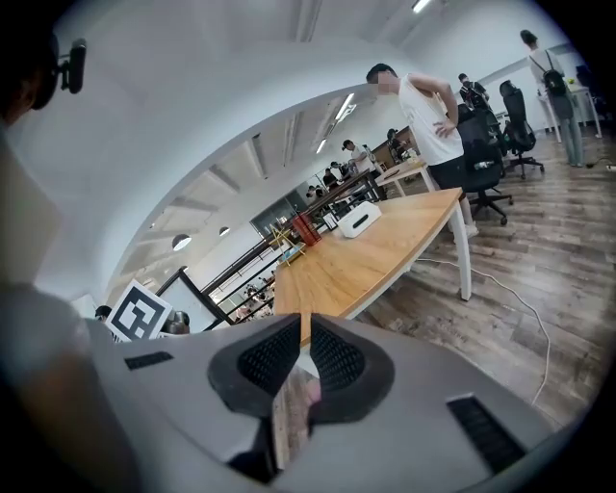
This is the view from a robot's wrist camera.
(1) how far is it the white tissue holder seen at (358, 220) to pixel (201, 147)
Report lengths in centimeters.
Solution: 178.2
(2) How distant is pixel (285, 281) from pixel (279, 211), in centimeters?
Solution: 547.8
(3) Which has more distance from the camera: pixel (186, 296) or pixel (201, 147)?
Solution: pixel (201, 147)
